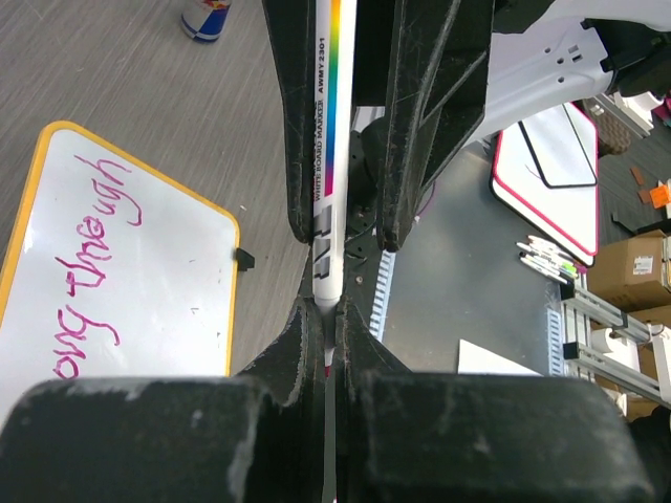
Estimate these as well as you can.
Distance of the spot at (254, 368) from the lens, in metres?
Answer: Estimated at 0.083 m.
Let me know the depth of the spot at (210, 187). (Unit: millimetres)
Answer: 492 mm, roughly.
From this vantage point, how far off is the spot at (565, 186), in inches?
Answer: The depth is 34.3 in.
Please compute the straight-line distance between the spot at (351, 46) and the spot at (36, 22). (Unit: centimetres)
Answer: Roughly 51.9 cm in a straight line.
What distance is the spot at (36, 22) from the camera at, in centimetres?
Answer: Somewhere near 45.0 cm.
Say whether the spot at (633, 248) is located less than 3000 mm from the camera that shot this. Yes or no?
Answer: yes
